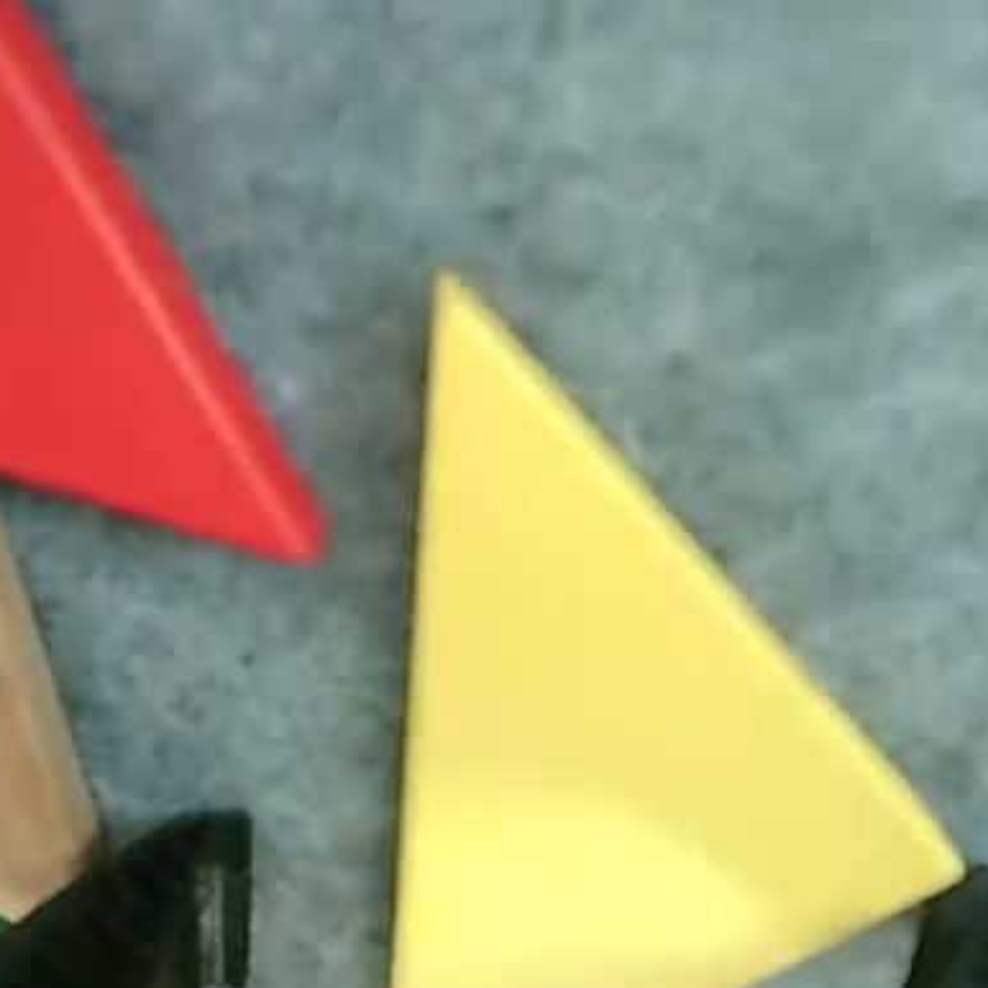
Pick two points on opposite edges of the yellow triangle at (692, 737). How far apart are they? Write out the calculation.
Physical span: about 3.9 cm
Opposite edges: (410, 720), (872, 748)
Apparent span = sqrt((872 - 410)^2 + (748 - 720)^2) = 463 px
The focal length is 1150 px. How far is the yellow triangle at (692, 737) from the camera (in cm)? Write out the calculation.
Depth = focal length * physical span / apparent span = 1150 * 3.9 / 463 = 9.7 cm
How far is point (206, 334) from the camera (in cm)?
8.6
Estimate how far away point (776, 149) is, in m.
0.081
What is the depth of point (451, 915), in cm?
10.9
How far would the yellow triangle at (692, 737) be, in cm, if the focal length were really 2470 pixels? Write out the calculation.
Depth = focal length * physical span / apparent span = 2470 * 3.9 / 463 = 20.8 cm
